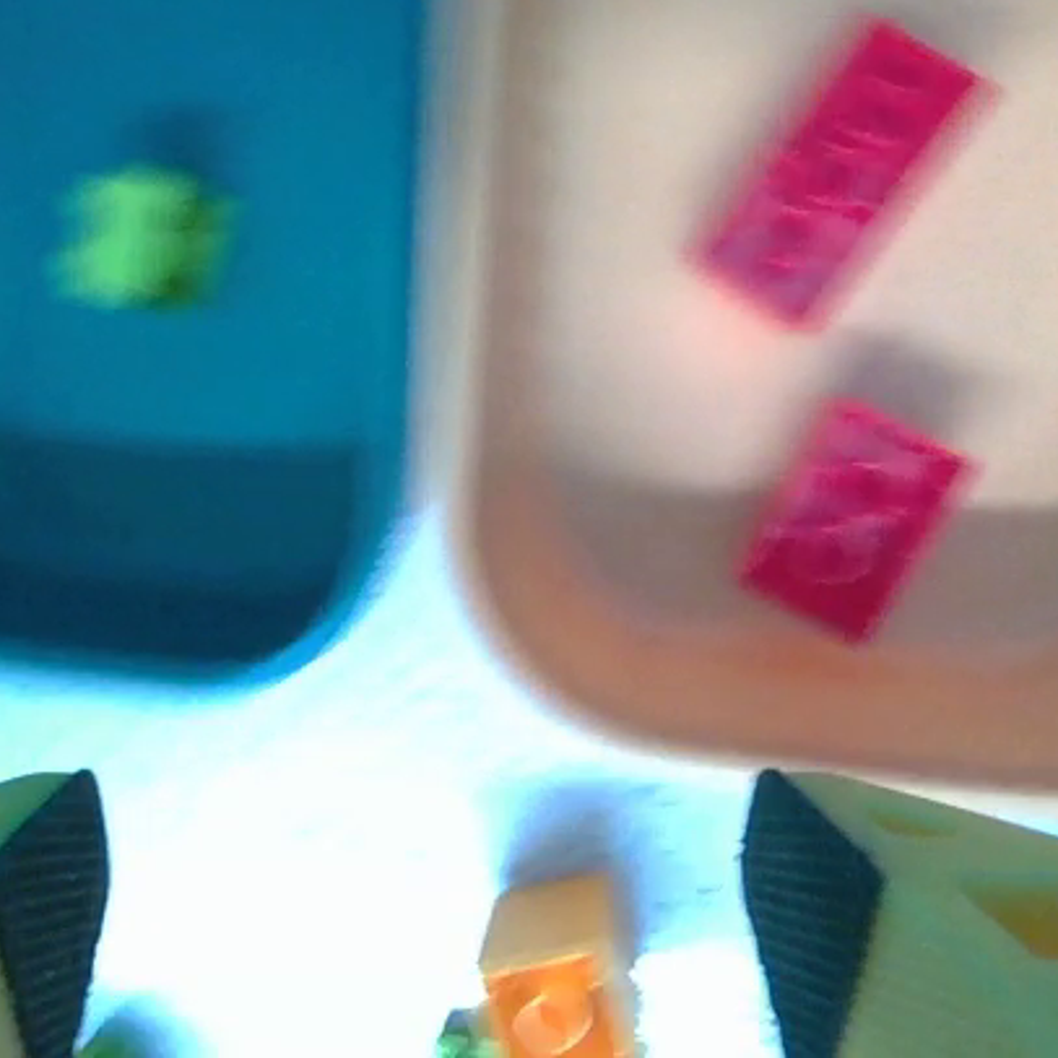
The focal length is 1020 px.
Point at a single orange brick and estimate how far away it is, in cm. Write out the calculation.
Location: (557, 968)
Endpoints: (482, 975), (625, 961)
Size in the image = √((625 - 482)² + (975 - 961)²) = 144 px
Physical size ≈ 3.2 cm
Distance from the camera = focal length · physical size / size in the image = 1020 · 3.2 / 144 = 22.7 cm
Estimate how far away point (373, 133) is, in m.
0.268
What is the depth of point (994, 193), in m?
0.235
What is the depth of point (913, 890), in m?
0.066
